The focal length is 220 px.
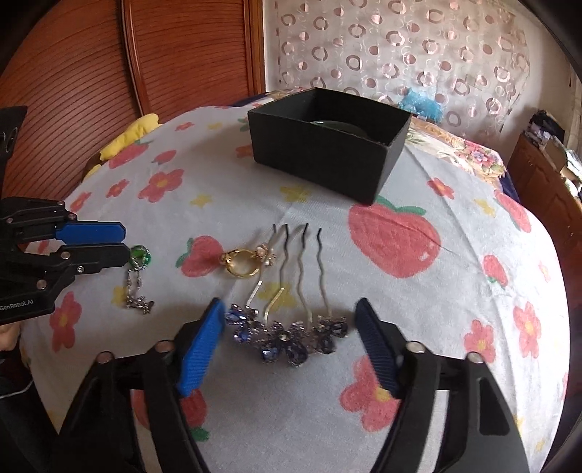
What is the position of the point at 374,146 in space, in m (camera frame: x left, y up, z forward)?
(-0.057, 0.067, 0.134)

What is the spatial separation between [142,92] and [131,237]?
803mm

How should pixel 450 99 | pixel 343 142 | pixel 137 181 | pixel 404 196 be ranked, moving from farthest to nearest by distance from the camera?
pixel 450 99, pixel 137 181, pixel 404 196, pixel 343 142

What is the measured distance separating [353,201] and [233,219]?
9.8cm

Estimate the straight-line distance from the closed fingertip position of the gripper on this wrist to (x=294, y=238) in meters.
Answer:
0.048

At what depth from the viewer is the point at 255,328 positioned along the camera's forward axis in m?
0.108

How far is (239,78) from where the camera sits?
0.965m

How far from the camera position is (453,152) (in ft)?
2.710

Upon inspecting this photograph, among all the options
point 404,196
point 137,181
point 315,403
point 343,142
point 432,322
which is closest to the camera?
point 315,403

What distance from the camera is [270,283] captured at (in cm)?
13.5

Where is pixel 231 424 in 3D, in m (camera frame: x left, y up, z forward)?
(0.029, -0.090, 0.083)

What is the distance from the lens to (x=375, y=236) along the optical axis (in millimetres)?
155

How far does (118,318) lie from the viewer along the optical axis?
11.5 centimetres

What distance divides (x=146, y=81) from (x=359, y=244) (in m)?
0.938

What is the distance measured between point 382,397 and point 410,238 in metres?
0.115

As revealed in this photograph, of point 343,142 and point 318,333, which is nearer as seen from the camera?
point 318,333

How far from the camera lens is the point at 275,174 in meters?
0.203

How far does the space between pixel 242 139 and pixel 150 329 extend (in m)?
0.235

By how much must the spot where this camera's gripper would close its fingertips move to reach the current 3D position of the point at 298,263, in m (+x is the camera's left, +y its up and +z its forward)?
(-0.005, 0.025, 0.014)

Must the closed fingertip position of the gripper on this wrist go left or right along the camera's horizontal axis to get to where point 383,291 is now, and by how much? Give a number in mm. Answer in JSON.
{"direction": "right", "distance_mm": 57}

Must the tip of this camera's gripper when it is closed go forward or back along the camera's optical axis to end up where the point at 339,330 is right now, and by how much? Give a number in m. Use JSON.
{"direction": "back", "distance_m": 0.021}

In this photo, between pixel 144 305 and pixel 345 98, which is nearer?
pixel 144 305

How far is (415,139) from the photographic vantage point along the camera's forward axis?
856 mm

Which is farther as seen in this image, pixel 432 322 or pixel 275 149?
pixel 275 149

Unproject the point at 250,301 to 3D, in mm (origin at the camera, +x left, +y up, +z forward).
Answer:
(23, -33, 127)

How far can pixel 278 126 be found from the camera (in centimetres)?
16.8

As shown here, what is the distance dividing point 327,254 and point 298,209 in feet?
0.154
